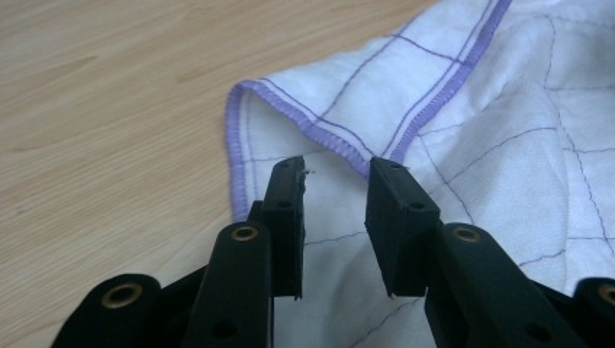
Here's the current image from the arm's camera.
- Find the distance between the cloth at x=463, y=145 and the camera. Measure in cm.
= 15.0
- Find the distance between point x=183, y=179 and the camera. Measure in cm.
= 15.5
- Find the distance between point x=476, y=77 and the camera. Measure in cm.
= 17.4
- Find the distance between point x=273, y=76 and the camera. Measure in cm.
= 15.4
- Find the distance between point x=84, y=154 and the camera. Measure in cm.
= 16.4
